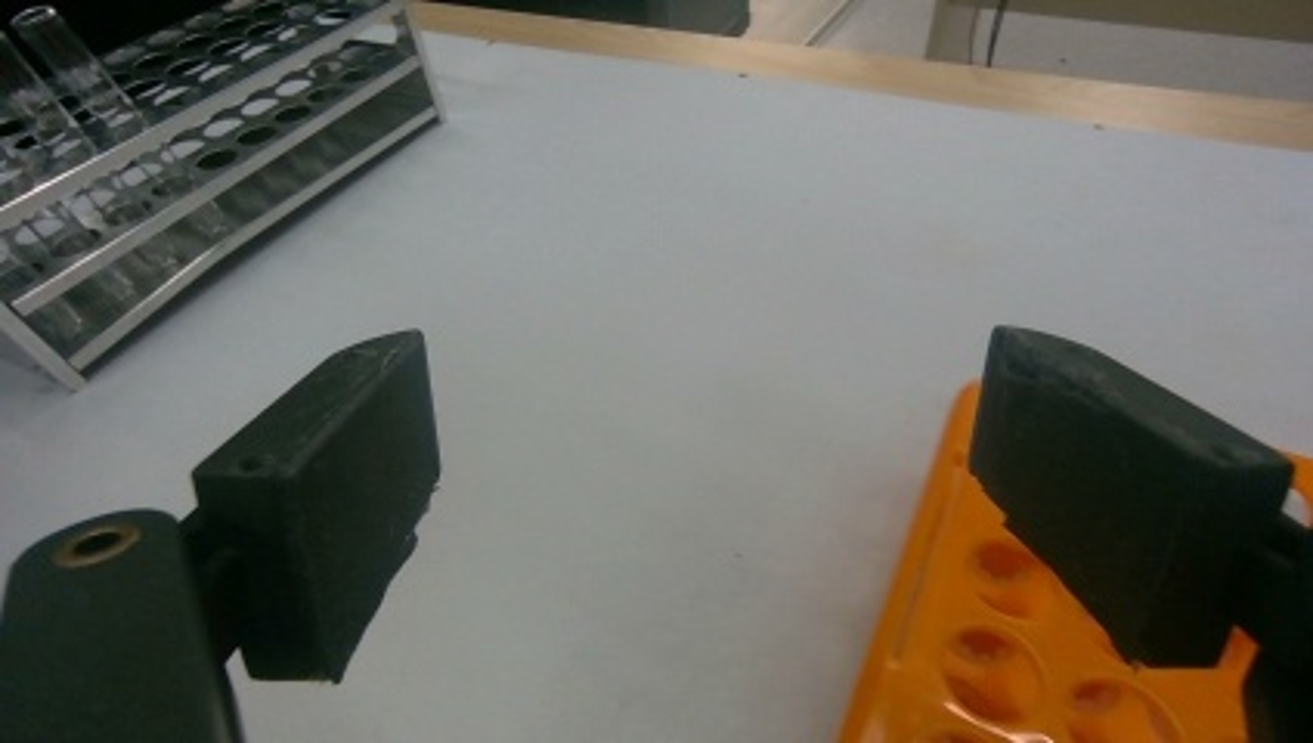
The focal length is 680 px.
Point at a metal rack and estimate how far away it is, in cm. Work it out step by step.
Position in the image: (267, 131)
Edge pixels: (118, 51), (253, 233)
Size in the image = √((253 − 118)² + (233 − 51)²) = 227 px
Real size ≈ 11.3 cm
Distance = focal length × real size / size in the image = 680 × 11.3 / 227 = 33.9 cm
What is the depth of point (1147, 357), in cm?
24.3
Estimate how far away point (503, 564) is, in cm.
20.8
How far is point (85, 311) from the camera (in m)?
0.277
